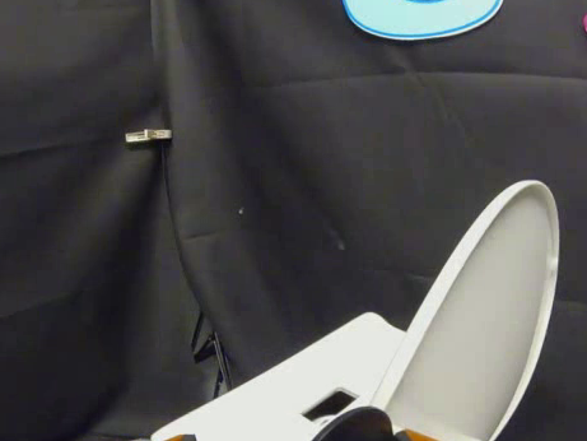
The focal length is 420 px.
Question: Compare the surface at x=307, y=23 with the surface at x=273, y=138: which one is closer to the camera?
Answer: the surface at x=307, y=23

Question: Compare the surface at x=3, y=177 with the surface at x=212, y=56: which one is closer to the camera?
Answer: the surface at x=3, y=177

Question: Compare the surface at x=218, y=430 with the surface at x=135, y=140: which one is closer to the camera?
Answer: the surface at x=218, y=430

Question: Distance, the surface at x=3, y=177 to the surface at x=135, y=140? Say it as you would aloud.
Answer: thirty-three centimetres

Question: Does the surface at x=74, y=386 sit beyond the 60 centimetres mark from the camera? Return a boolean.
Answer: true

Question: What distance separates the surface at x=212, y=56 from the surface at x=273, y=138? Say it as you would aloud.
Answer: thirty-one centimetres

